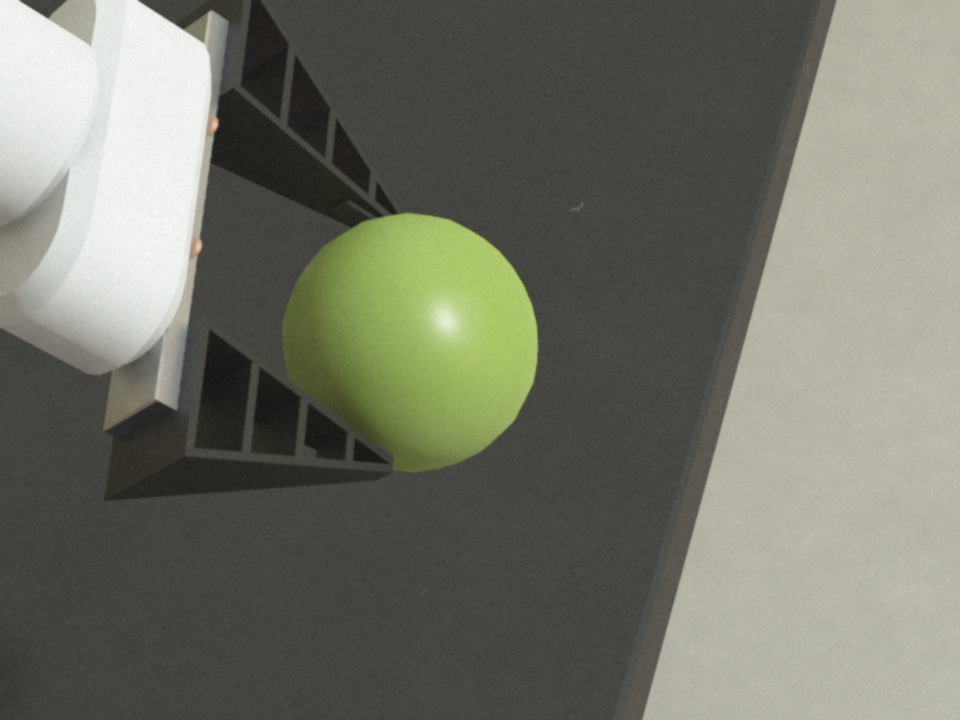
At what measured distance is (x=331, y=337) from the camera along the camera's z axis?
0.58 m

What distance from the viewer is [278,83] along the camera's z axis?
0.60 meters

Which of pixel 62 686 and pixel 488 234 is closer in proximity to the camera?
pixel 62 686

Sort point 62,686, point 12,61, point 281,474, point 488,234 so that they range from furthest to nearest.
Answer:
point 488,234 → point 62,686 → point 281,474 → point 12,61

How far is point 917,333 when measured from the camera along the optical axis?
5.792 feet

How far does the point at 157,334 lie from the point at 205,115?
0.187 ft

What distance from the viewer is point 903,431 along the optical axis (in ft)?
5.57

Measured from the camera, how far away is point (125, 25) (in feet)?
1.81

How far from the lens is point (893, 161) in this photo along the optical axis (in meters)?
1.90

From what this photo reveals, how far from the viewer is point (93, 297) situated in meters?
0.52

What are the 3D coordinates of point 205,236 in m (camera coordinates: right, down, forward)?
(-0.099, -0.044, 0.910)

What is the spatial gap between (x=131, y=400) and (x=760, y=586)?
3.661 ft

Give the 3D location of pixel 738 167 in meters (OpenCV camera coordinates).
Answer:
(0.092, -0.069, 0.906)

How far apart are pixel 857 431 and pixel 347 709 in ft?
3.29

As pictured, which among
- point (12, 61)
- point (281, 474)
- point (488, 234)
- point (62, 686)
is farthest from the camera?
point (488, 234)

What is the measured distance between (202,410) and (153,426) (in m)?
0.02

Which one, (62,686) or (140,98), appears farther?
(62,686)

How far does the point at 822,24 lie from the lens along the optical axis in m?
0.99

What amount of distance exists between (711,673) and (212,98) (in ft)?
3.42

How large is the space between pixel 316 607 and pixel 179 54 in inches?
10.21

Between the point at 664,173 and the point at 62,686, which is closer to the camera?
the point at 62,686

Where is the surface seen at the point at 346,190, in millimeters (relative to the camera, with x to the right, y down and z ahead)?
(-32, -41, 608)

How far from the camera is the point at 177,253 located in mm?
536
